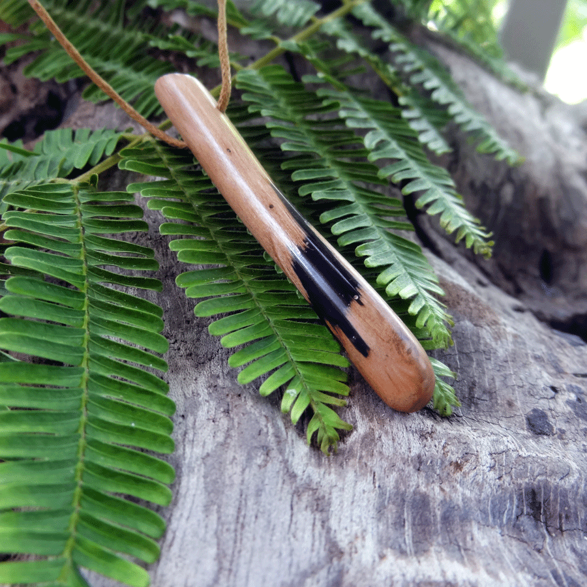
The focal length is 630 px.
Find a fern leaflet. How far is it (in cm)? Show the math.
Position in the image: (245, 293)
Edges: (143, 147), (336, 439)
Apparent size = √((336 - 143)² + (439 - 147)²) = 350 px
Physical size ≈ 5.9 cm
Depth = focal length · physical size / apparent size = 630 · 5.9 / 350 = 10.6 cm
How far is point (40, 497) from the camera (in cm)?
8.4
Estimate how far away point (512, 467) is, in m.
0.103
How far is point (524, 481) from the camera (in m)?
0.102
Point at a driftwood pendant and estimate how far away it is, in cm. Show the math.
Position in the image: (301, 251)
Edges: (163, 76), (426, 402)
Apparent size = √((426 - 163)² + (402 - 76)²) = 419 px
Physical size ≈ 6.9 cm
Depth = focal length · physical size / apparent size = 630 · 6.9 / 419 = 10.4 cm
